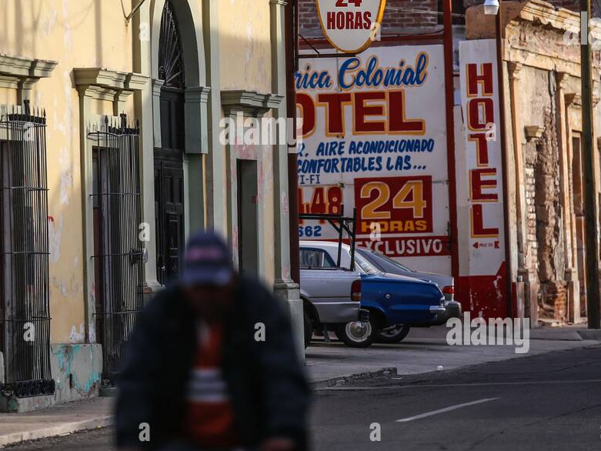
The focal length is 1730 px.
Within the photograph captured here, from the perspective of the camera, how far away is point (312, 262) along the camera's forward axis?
28.2 metres

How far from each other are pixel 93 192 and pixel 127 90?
1403 mm

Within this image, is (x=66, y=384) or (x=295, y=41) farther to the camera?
(x=295, y=41)

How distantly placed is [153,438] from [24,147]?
12409 millimetres

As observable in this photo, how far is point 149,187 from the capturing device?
71.7ft

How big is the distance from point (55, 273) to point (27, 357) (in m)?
1.32

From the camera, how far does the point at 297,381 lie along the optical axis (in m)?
6.72

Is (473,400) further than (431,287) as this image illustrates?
No

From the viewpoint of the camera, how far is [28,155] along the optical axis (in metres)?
19.1

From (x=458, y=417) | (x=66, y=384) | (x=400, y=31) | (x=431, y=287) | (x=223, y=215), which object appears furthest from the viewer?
(x=400, y=31)

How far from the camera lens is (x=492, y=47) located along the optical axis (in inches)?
1330

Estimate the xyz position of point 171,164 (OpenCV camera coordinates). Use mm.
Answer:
(-1720, -813, 22999)

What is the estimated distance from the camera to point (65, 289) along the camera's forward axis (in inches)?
791

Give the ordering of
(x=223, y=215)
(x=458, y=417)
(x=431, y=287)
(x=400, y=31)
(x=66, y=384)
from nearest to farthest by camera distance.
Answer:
(x=458, y=417) → (x=66, y=384) → (x=223, y=215) → (x=431, y=287) → (x=400, y=31)

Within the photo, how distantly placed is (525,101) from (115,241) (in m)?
15.9

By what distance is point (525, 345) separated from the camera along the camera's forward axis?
2996 cm

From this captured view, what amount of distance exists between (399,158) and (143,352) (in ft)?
90.0

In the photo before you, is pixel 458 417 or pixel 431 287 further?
pixel 431 287

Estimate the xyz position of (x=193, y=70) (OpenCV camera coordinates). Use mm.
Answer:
(-1443, -2092, 23308)

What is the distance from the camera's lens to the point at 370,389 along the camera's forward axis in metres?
21.3

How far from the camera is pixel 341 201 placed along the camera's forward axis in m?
34.2

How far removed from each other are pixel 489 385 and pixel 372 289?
752 cm

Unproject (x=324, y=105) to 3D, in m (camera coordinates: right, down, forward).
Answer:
(0.48, -2.39, 34.52)
